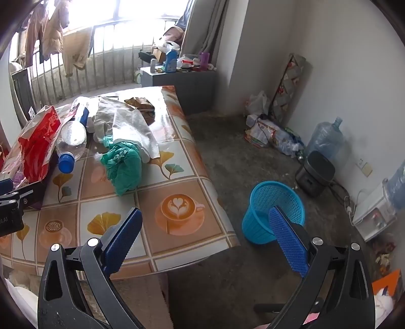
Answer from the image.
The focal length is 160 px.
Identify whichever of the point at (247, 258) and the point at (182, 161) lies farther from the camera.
point at (247, 258)
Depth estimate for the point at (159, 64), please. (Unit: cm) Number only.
132.9
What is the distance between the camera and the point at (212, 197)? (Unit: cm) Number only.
22.1
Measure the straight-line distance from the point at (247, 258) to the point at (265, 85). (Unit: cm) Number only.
148.0
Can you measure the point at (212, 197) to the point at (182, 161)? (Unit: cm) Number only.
7.9
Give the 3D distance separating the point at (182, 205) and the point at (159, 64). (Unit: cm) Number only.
166.7
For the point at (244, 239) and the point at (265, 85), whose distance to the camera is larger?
point at (265, 85)
